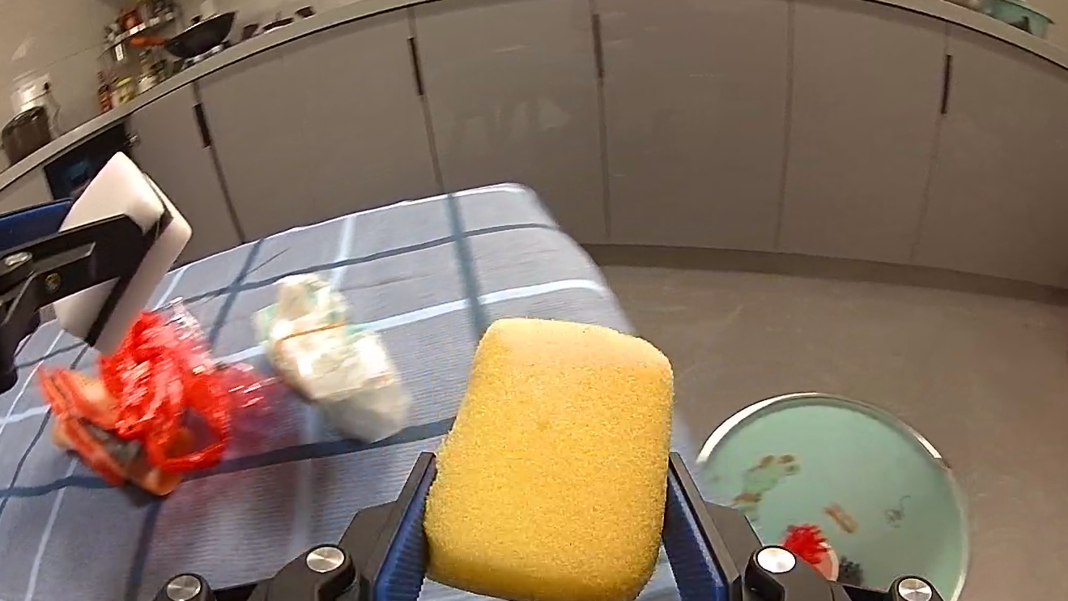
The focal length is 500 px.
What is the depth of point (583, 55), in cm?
95.9
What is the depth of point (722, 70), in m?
0.912
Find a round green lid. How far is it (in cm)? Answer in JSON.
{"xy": [825, 461], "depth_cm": 37.9}
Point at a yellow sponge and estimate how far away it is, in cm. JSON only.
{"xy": [546, 501], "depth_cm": 9.9}
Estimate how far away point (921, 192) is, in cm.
93.4
